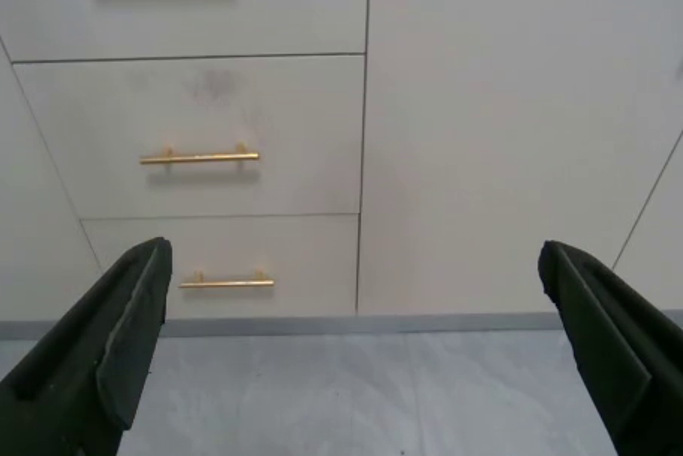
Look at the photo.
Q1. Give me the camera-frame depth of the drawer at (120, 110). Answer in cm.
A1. 62.5 cm

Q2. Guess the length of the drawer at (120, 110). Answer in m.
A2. 0.420 m

